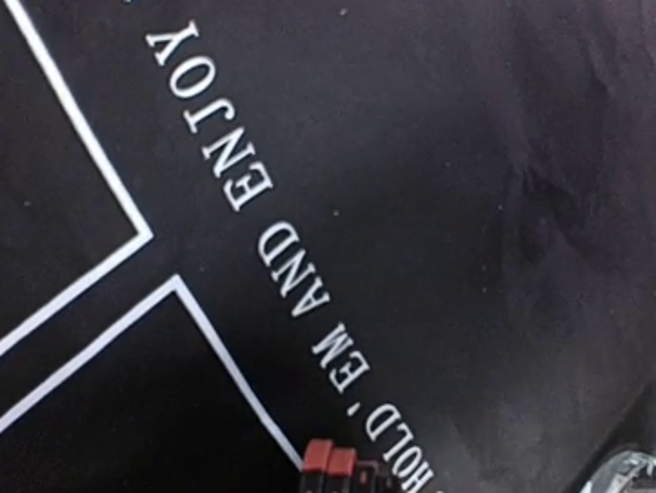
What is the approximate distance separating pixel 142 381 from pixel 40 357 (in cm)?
1.5

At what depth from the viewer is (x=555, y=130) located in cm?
12.9

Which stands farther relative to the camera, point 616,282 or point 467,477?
point 616,282

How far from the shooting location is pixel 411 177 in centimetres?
10.7

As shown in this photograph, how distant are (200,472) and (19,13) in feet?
0.23

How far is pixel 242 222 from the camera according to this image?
0.297ft

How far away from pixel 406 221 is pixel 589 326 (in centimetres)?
6.7

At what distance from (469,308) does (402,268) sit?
2.0 cm

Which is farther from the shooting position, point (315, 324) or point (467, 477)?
point (467, 477)

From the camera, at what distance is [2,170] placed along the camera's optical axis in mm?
71

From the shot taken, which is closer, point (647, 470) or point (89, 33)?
point (89, 33)

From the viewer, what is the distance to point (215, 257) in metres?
0.09

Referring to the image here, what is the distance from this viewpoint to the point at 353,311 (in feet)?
0.34

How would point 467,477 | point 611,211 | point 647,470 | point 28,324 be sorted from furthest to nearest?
point 647,470, point 611,211, point 467,477, point 28,324

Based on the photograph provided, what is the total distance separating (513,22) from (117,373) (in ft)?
0.33

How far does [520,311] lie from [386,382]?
0.04 meters

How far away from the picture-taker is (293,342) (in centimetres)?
9.7

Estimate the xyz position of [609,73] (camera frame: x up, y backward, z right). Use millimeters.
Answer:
(44, -140, 70)

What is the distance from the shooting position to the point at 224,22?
0.281 feet

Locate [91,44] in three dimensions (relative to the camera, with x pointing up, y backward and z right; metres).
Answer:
(0.027, -0.076, -0.032)

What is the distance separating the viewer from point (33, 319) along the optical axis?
7.5 cm

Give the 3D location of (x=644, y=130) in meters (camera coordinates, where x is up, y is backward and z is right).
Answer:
(0.032, -0.151, 0.085)

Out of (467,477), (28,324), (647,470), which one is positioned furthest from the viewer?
(647,470)
